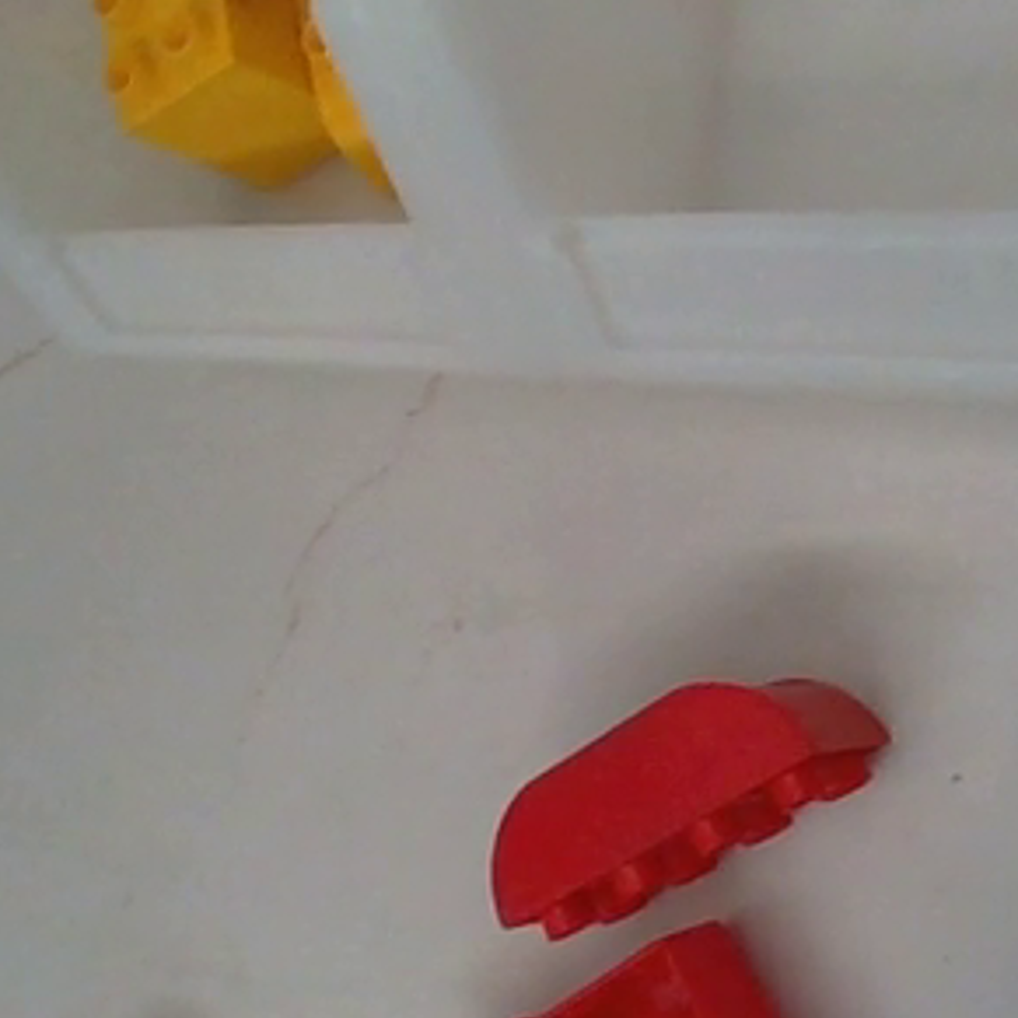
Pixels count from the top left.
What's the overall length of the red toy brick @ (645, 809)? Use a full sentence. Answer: The true length of the red toy brick @ (645, 809), not its pixel size, is 0.07 m.
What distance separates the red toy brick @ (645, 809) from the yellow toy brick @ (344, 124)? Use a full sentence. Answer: The actual distance between the red toy brick @ (645, 809) and the yellow toy brick @ (344, 124) is close to 0.14 m.
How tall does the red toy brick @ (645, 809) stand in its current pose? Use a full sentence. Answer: As it sits, the red toy brick @ (645, 809) is 0.03 m tall.
